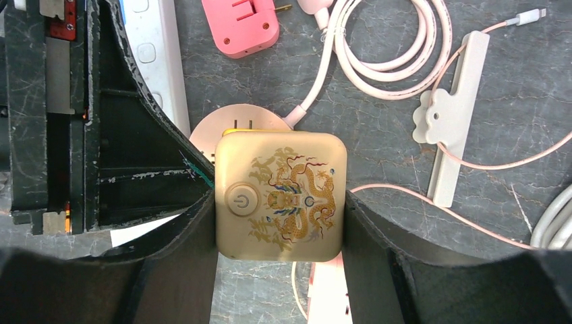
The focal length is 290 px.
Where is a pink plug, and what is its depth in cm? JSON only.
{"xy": [243, 20], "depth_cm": 24.7}
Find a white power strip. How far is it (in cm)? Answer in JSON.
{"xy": [150, 18], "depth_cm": 24.0}
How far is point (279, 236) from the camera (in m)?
0.122
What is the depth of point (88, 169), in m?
0.119
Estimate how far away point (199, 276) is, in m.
0.096
